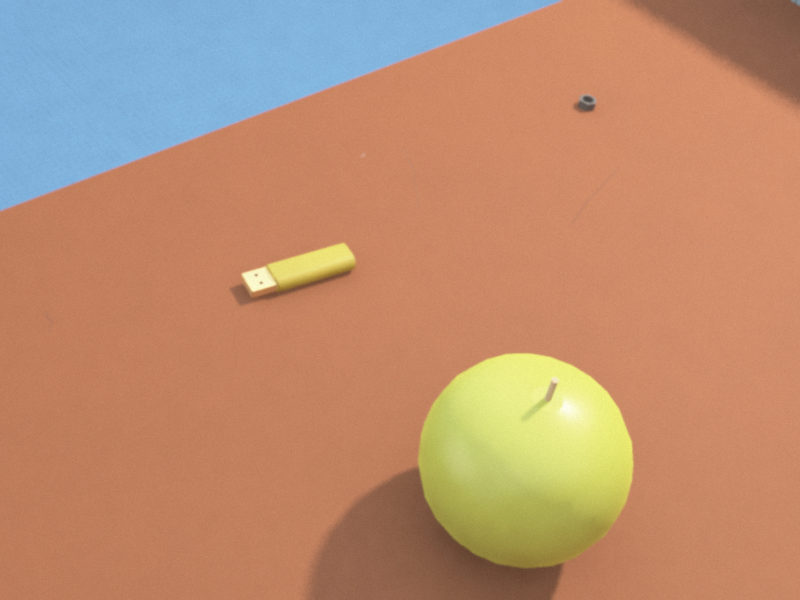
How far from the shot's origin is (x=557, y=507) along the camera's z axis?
322 millimetres

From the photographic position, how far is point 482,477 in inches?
12.79

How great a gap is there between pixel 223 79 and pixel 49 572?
5.262ft

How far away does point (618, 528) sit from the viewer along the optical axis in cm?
38.5

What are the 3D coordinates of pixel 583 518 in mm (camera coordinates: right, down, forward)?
(61, 72, 327)

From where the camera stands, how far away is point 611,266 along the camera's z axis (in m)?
0.491

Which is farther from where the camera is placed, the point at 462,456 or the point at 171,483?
the point at 171,483

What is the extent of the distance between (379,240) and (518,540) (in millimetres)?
194

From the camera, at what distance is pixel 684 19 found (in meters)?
0.676

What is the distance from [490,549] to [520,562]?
0.040 ft

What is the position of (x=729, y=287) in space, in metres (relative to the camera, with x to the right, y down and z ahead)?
(0.164, -0.006, 0.492)

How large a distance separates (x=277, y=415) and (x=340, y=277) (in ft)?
0.279

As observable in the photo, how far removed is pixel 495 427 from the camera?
328 millimetres

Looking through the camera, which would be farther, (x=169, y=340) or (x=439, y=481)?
(x=169, y=340)

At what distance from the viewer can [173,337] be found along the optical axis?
421mm

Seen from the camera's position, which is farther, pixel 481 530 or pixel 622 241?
pixel 622 241

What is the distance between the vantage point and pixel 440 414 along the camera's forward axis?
0.345 m
